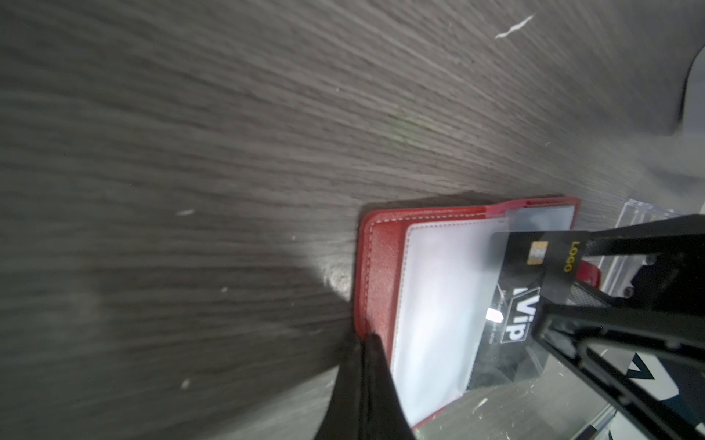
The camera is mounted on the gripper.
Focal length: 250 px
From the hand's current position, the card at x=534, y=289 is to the right.
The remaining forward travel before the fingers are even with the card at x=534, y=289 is 31 millimeters.
